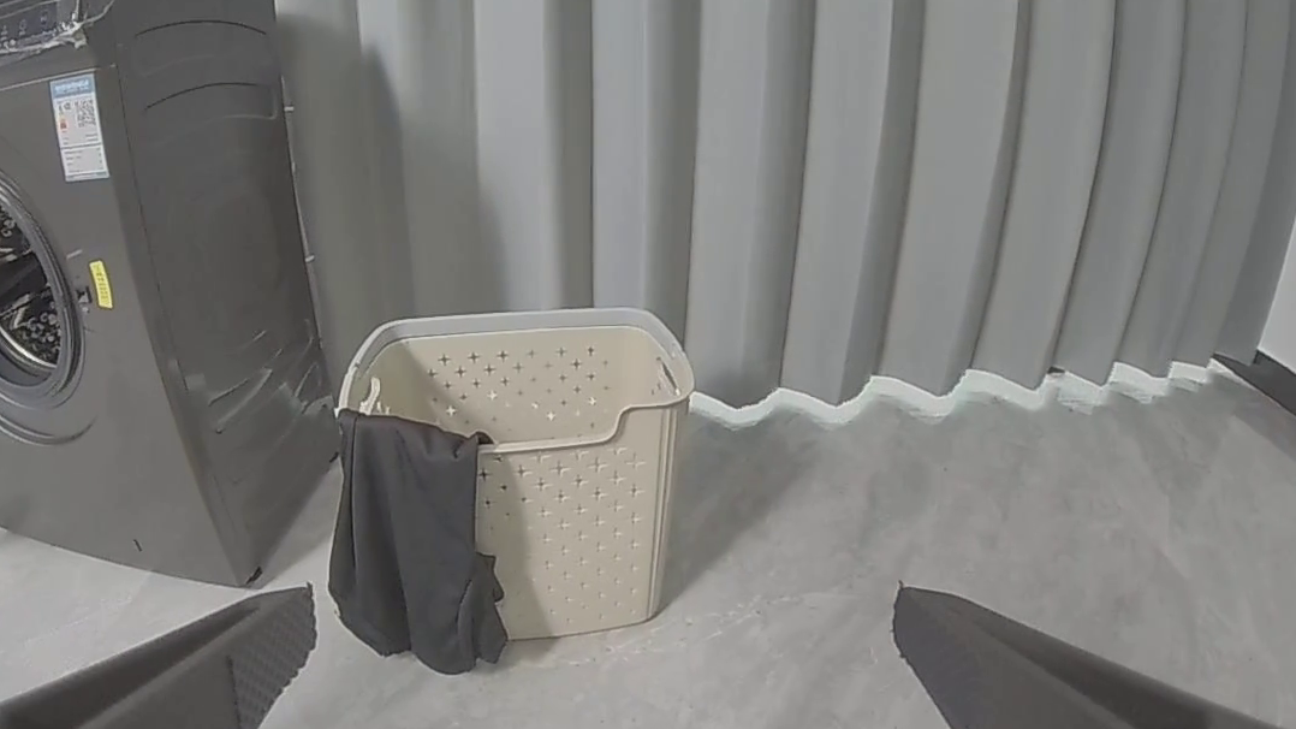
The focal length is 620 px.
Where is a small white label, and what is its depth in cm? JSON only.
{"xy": [72, 92], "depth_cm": 52.2}
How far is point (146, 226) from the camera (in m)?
0.61
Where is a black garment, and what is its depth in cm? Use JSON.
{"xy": [416, 586], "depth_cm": 60.7}
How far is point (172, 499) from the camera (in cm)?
70.8
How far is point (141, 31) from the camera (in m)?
0.57
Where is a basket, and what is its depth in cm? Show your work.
Location: (577, 393)
Edges: (512, 314), (530, 636)
Size in pixels = √((530 − 512)² + (636 − 314)²) = 323 px
Actual size ≈ 42.3 cm
Depth = focal length × actual size / size in pixels = 620 × 42.3 / 323 = 81.2 cm
